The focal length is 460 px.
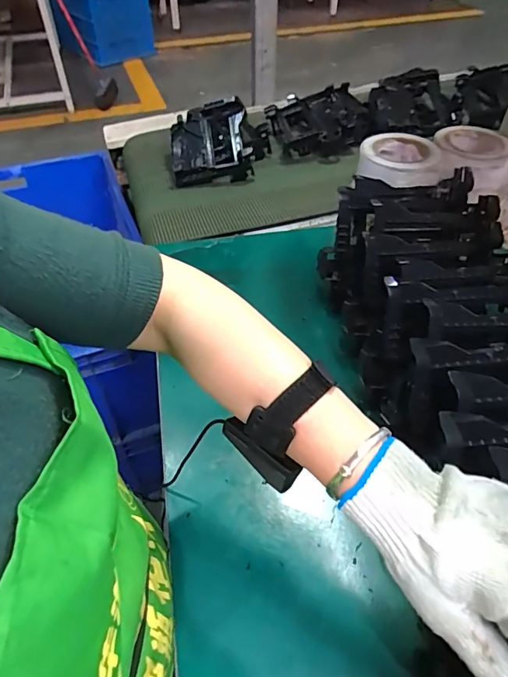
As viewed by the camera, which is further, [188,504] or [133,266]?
[188,504]

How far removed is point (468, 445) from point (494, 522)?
11.6cm

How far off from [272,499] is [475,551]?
0.838 ft

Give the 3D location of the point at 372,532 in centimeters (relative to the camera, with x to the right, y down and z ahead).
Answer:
(7.7, 12.6, 30.1)

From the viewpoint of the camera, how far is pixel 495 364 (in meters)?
0.440

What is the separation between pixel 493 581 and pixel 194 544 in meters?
0.293

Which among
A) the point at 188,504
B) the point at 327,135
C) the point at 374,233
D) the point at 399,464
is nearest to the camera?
the point at 399,464

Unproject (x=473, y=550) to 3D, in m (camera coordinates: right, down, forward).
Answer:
(0.124, 0.119, 0.262)

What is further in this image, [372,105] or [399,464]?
[372,105]

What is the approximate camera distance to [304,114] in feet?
3.388

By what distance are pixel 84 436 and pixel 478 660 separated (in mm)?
254

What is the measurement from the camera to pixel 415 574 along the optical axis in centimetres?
27.8

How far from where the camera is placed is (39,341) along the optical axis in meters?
0.268

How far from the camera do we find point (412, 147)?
694mm

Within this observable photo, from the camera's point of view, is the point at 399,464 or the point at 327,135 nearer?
the point at 399,464

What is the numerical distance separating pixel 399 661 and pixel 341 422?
237 millimetres

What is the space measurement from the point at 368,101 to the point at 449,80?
308 mm

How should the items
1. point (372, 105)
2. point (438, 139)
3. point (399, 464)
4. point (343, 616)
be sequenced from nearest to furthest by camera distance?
point (399, 464) → point (343, 616) → point (438, 139) → point (372, 105)

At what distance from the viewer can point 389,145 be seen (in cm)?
70.2

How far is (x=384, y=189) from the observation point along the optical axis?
638 millimetres

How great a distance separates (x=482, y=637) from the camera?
0.872 ft

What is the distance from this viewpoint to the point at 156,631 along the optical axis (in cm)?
37.3

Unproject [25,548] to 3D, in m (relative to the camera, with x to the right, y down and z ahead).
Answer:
(-0.100, 0.092, 0.202)
